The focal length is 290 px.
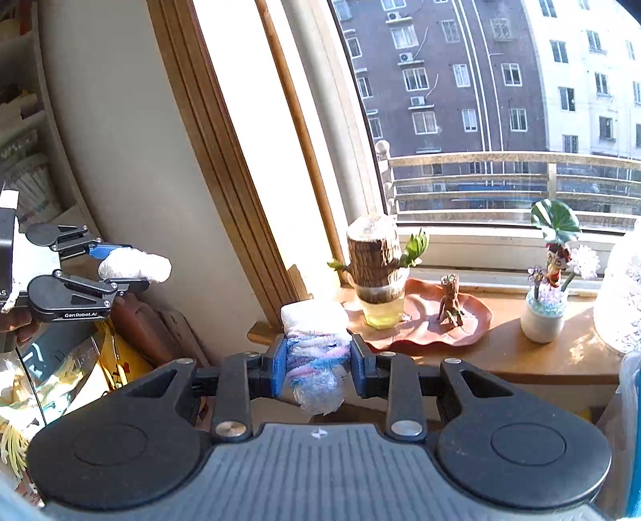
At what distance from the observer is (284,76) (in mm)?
306

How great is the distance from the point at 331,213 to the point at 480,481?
365 millimetres

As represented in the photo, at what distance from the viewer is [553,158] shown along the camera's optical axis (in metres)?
0.274

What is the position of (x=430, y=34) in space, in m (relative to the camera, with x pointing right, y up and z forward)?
(0.145, 0.308, 0.270)

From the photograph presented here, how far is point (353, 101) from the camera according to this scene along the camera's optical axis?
35.5 centimetres

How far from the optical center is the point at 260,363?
10.0cm

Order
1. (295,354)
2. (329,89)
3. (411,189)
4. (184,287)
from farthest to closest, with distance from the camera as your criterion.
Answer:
(184,287) → (411,189) → (329,89) → (295,354)

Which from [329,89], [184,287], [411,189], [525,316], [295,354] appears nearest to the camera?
[295,354]

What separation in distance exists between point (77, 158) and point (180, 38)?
0.508 meters

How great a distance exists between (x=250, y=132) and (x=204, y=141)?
2.13 inches

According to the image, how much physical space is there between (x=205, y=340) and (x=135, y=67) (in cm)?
56.4

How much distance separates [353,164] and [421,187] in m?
0.104

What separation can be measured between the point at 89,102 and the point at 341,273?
1.942ft

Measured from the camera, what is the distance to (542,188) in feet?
0.996

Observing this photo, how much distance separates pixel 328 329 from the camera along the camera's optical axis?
134mm

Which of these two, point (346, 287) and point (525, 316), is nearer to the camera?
point (525, 316)

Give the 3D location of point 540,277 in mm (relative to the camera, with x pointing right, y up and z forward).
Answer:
(226, -2, 243)

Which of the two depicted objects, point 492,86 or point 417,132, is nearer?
point 492,86

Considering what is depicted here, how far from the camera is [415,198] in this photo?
413 millimetres

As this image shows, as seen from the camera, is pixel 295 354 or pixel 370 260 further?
pixel 370 260

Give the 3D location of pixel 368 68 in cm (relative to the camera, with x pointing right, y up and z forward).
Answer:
(6.9, 28.3, 33.7)

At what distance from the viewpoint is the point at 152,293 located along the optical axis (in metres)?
0.570

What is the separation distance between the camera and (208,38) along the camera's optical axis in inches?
8.63
